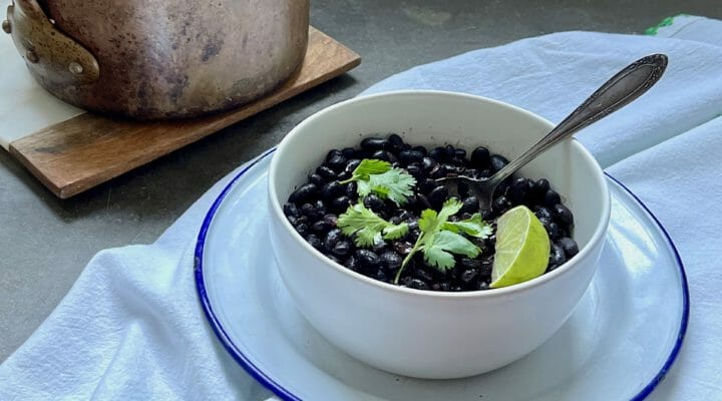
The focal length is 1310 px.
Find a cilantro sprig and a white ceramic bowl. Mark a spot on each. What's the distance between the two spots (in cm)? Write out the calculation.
Cilantro sprig: pixel (446, 237), depth: about 57.5 cm
White ceramic bowl: pixel (434, 314), depth: about 53.6 cm
Gap across the image: about 3.1 cm
Depth gap = 57.5 - 53.6 = 3.9 cm
Straight-line distance = sqrt(gap across the image^2 + depth gap^2) = sqrt(3.1^2 + 3.9^2) = 5.0 cm
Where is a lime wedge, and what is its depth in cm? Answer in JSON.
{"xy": [518, 248], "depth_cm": 56.1}
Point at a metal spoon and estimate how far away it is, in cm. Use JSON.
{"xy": [579, 118], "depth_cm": 62.7}
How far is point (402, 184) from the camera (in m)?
0.620
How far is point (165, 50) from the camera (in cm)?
75.2
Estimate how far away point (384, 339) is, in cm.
55.6
